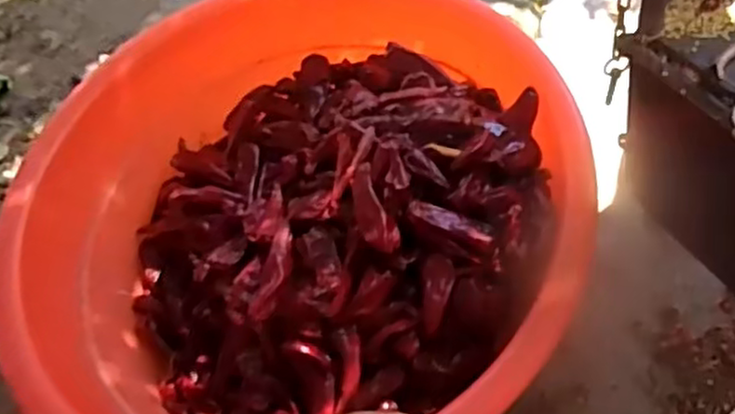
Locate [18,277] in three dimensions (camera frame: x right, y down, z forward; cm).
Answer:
(-33.7, 6.6, 74.7)

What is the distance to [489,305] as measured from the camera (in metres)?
0.68

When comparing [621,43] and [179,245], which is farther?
[179,245]

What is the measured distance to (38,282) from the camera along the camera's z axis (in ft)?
2.52

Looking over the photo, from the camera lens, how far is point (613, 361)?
0.77m

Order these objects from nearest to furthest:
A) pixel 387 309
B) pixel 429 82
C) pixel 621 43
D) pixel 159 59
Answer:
pixel 621 43
pixel 387 309
pixel 429 82
pixel 159 59

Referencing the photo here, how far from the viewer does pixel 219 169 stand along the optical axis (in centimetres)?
88.6

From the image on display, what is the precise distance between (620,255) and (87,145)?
0.62 m

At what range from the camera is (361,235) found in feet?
2.21

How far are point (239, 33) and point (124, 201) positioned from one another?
0.25 meters

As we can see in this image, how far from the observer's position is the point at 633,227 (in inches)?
30.83

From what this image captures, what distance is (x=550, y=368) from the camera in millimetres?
765

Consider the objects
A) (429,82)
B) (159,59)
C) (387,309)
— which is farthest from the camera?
(159,59)

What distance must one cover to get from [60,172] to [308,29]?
0.33 meters

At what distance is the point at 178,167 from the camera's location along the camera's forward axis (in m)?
0.92

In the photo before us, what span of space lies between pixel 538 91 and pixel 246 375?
42.5cm

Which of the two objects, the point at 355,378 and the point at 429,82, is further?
the point at 429,82

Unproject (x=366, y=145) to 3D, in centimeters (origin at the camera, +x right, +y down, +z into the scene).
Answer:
(0.2, -6.2, 70.7)

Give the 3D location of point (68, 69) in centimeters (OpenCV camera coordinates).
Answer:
(-48.7, -23.2, 122.3)

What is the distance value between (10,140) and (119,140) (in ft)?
1.36

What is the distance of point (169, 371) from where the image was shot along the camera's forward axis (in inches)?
33.01

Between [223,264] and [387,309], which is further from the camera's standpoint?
[223,264]

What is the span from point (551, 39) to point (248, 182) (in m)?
0.52
